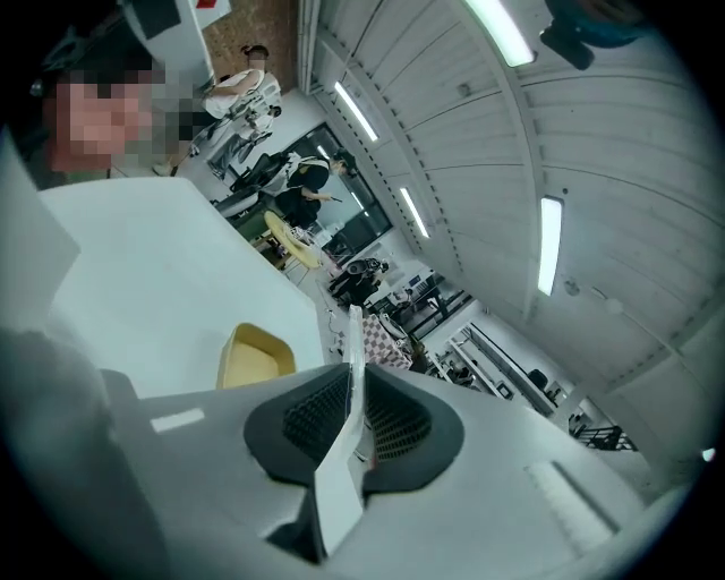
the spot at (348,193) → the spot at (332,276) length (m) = 2.4
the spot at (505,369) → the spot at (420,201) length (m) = 3.7
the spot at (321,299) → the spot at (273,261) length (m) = 2.0
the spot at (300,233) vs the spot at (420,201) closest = spot at (300,233)
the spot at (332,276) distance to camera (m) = 4.8
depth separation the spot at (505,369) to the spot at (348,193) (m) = 2.4
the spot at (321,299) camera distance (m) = 3.3
